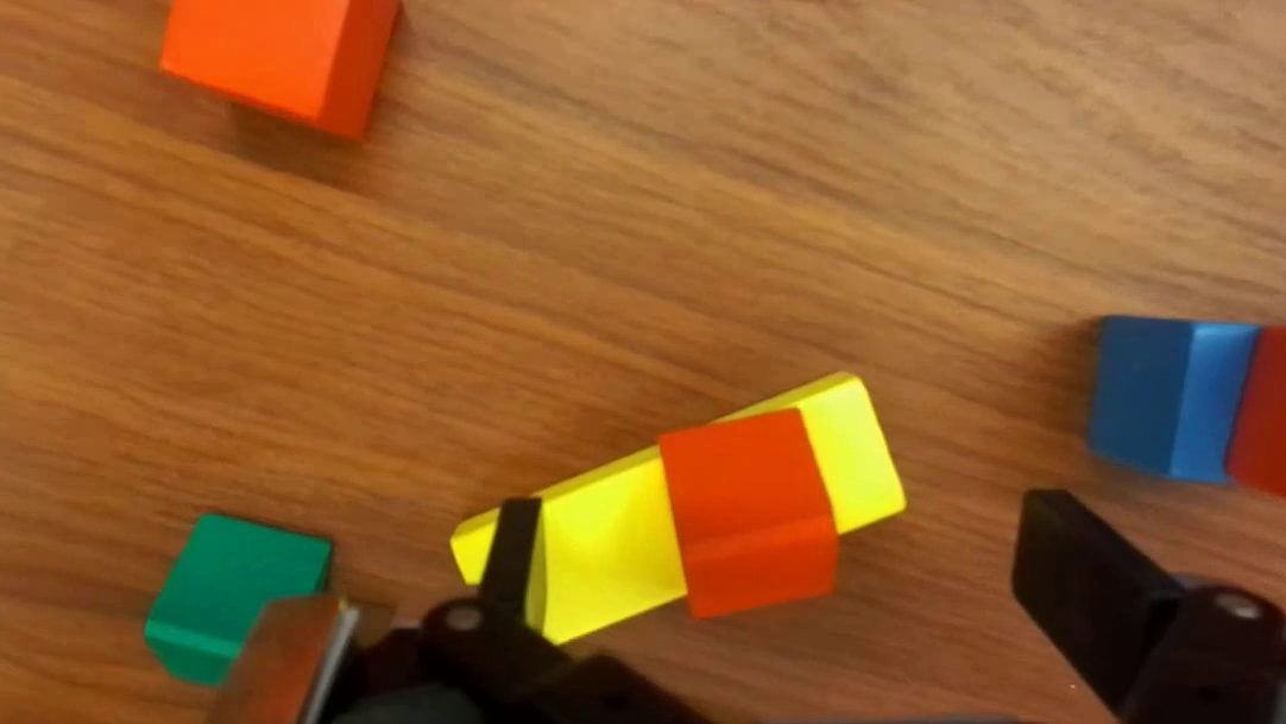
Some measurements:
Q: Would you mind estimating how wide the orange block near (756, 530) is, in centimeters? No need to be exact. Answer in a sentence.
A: The width of the orange block near (756, 530) is 3 cm.
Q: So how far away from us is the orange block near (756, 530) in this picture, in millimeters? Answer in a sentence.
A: In camera coordinates, the orange block near (756, 530) has a depth of 160 mm.
